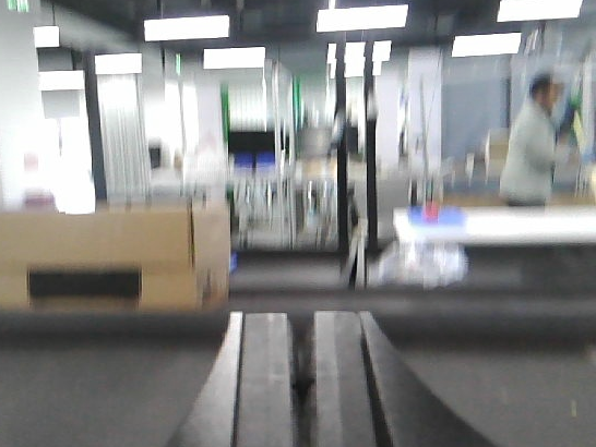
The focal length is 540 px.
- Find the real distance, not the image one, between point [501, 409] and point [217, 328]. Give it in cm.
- 52.3 centimetres
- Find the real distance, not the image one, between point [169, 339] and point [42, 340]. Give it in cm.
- 27.1 centimetres
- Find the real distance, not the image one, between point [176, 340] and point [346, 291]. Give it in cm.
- 40.2 centimetres
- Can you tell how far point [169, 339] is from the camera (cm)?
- 108.4 centimetres
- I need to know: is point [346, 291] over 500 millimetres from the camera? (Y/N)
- Y
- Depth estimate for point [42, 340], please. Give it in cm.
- 112.3 centimetres
